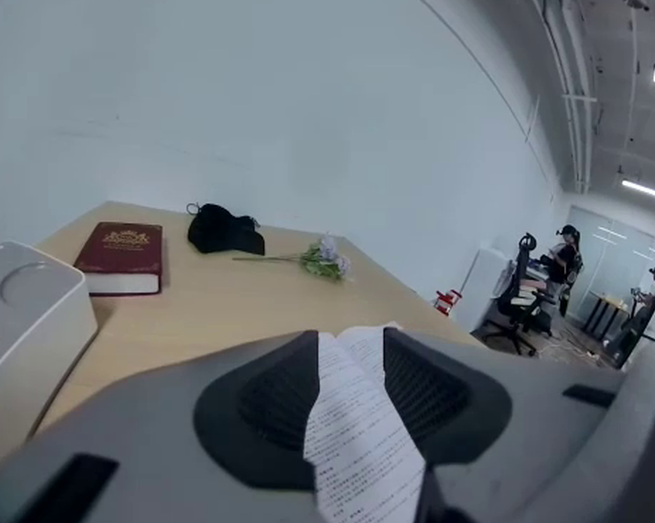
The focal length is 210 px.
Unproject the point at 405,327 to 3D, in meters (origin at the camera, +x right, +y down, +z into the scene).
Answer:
(0.175, 0.154, 0.467)

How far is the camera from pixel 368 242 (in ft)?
3.70

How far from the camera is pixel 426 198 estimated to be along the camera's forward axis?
116.3cm

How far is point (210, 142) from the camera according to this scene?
62.1 cm

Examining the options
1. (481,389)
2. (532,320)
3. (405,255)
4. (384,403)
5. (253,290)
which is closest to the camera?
(481,389)

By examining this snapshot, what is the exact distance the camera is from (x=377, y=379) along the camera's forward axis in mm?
296

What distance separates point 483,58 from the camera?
836 millimetres

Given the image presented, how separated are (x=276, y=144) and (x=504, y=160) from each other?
1.95 meters

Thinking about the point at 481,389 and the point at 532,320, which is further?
the point at 532,320

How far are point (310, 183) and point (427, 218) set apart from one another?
2.690 ft

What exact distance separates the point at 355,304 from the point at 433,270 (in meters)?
1.28

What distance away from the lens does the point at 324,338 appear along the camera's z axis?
35.1 cm

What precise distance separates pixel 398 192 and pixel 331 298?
0.80 metres

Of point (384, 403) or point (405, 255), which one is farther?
point (405, 255)

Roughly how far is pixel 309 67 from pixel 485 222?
6.218 ft

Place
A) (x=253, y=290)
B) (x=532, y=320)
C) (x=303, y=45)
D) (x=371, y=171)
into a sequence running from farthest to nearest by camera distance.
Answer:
(x=532, y=320)
(x=371, y=171)
(x=303, y=45)
(x=253, y=290)

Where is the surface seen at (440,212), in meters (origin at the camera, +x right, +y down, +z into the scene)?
(0.754, -0.312, 1.277)

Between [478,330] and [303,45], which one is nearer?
[303,45]

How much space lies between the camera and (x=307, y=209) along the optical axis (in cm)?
90.0

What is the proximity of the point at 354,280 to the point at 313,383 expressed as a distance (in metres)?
0.53

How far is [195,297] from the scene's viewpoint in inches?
14.28

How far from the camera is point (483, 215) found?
1.56 m

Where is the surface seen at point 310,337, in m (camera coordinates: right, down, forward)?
(-0.009, 0.039, 0.110)
